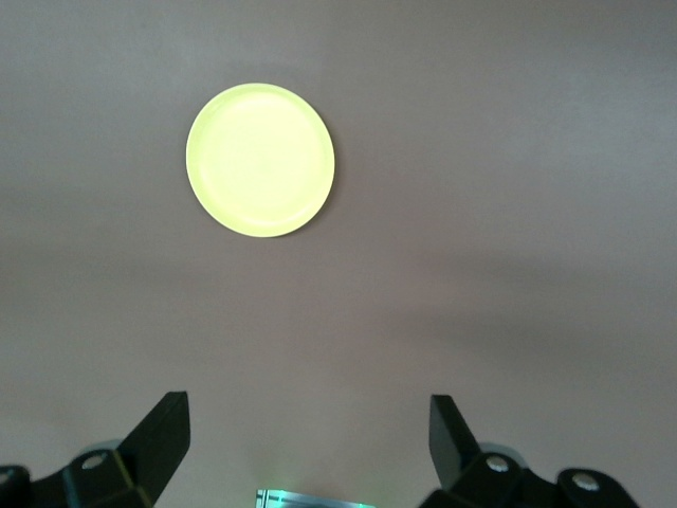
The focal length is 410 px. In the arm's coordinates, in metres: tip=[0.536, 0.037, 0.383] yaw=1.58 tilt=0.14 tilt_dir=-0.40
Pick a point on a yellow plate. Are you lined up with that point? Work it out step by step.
Yellow plate: at (259, 150)
Going straight down, the gripper lands at: (345, 232)
Error right in the image ≈ -0.105 m
Error up in the image ≈ 0.102 m
Image right, in the arm's axes = (cos(yaw), sin(yaw)) = (cos(1.58), sin(1.58)) = (-0.009, 1.000)
Image up, in the arm's axes = (-sin(yaw), cos(yaw)) = (-1.000, -0.009)
Move = error right * image right + error up * image up = -0.105 * (-0.009, 1.000) + 0.102 * (-1.000, -0.009) = (-0.101, -0.106) m
Target = tip + move = (0.536, 0.037) + (-0.101, -0.106) = (0.435, -0.069) m
Length of the move = sqrt((-0.101)^2 + (-0.106)^2) = 0.146 m
Lined up (within 0.02 m)? 0.146 >= 0.02, so no
